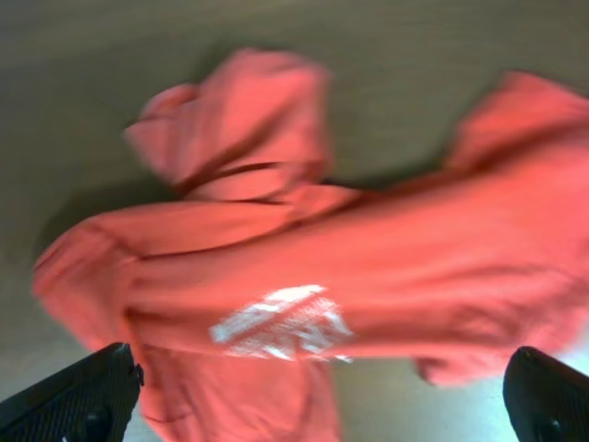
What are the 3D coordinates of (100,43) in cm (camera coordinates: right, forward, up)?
(-18.9, 39.7, 17.3)

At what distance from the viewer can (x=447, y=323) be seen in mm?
338

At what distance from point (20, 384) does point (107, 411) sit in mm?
406

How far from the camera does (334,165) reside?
0.358 metres

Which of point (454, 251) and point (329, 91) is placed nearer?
point (454, 251)

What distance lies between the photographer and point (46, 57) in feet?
1.332

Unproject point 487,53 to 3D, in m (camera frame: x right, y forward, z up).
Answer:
(0.172, 0.340, 0.149)

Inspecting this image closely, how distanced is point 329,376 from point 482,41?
329mm

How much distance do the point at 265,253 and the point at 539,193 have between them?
0.233 m

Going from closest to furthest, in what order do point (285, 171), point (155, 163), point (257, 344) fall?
point (285, 171), point (257, 344), point (155, 163)

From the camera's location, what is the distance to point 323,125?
0.361 metres

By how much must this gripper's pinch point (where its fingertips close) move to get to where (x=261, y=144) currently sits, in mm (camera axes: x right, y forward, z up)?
(-31, 219, 95)

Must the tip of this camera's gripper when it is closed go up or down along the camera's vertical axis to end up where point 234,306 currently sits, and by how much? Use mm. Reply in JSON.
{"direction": "down", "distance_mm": 37}

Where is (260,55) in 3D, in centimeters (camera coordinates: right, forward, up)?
(-2.6, 31.4, 13.0)

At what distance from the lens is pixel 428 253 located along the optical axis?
1.061ft

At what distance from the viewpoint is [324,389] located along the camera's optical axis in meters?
0.355

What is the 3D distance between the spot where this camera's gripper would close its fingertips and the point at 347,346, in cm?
26.0

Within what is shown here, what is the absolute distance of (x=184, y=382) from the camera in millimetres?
374

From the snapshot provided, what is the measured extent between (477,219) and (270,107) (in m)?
0.191

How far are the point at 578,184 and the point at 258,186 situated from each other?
10.34 inches

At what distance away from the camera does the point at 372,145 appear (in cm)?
35.4

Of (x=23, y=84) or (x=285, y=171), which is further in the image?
(x=23, y=84)

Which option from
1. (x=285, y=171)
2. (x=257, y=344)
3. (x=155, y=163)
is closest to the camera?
(x=285, y=171)

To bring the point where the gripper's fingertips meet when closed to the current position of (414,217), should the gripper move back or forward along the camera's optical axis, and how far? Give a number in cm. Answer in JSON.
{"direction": "forward", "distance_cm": 22.3}

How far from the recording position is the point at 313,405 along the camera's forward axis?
0.356 m

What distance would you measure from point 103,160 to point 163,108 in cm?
8.0

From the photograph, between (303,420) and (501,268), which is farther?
(303,420)
